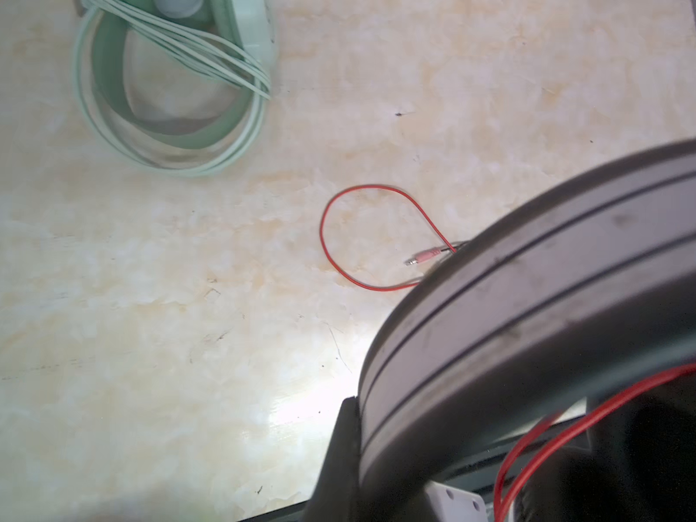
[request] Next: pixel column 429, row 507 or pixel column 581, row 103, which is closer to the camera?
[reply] Pixel column 429, row 507.
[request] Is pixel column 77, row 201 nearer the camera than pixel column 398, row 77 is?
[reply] Yes.
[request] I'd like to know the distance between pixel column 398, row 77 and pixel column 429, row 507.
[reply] 0.418 m.
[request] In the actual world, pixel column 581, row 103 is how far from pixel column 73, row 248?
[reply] 0.677 m.
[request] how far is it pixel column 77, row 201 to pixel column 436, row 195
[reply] 0.402 m.
